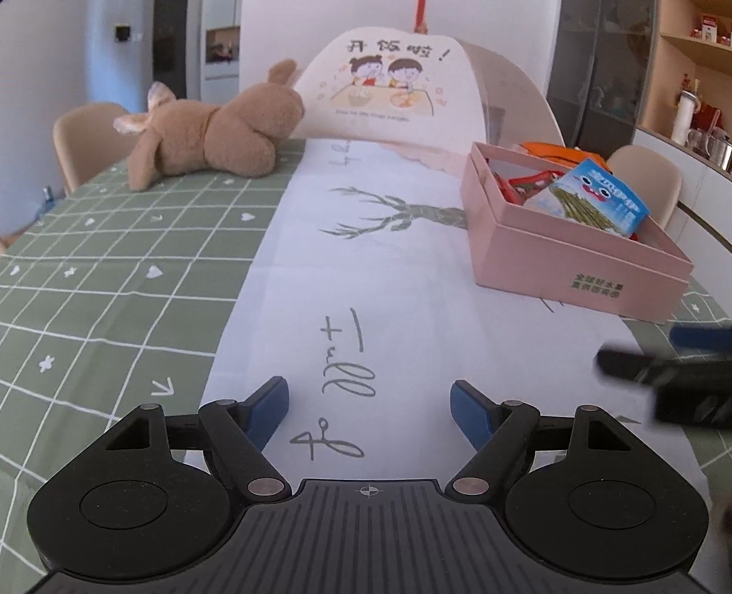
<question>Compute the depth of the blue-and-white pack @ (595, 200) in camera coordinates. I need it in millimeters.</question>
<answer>approx. 262 mm</answer>
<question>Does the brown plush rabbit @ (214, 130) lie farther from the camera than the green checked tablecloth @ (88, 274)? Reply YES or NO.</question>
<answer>YES</answer>
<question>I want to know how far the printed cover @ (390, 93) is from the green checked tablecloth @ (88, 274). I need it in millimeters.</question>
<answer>approx. 488 mm</answer>
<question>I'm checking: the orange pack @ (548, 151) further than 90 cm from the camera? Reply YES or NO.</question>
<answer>NO</answer>
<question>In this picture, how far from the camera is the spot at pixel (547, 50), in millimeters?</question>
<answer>approx. 1487 mm</answer>
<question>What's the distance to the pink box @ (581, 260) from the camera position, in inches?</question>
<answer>approx. 8.7 in</answer>
